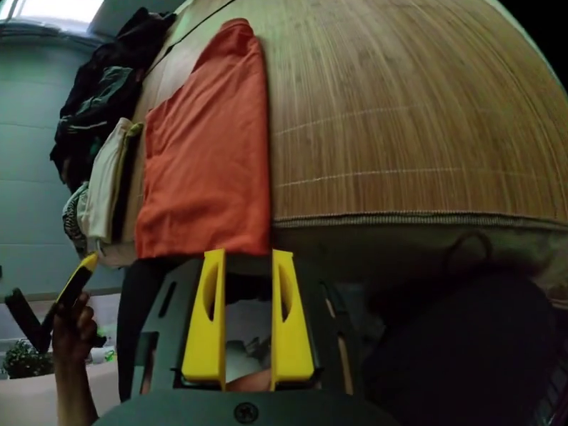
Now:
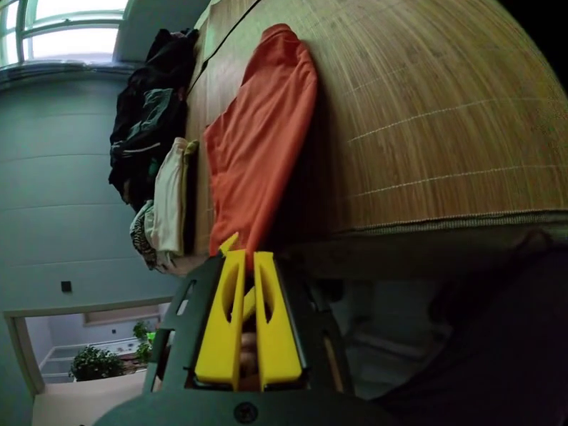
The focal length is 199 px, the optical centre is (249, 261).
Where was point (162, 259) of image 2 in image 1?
[92, 246]
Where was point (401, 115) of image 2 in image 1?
[336, 111]
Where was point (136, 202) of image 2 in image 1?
[73, 183]
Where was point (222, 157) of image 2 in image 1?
[158, 140]
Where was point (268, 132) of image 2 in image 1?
[205, 119]
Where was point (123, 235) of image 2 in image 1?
[58, 218]
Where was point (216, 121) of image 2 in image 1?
[160, 105]
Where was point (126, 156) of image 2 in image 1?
[71, 132]
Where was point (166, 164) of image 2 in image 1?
[107, 144]
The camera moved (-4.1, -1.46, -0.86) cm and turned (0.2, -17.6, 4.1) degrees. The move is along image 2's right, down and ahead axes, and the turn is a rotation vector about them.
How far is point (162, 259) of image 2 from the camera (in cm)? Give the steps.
Same point in image 1: (92, 246)
Lens distortion: too large to triangulate
Estimated depth ~ 123.3 cm
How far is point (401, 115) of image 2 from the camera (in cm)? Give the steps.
Same point in image 1: (336, 111)
Lens distortion: too large to triangulate
Estimated depth ~ 16.7 cm
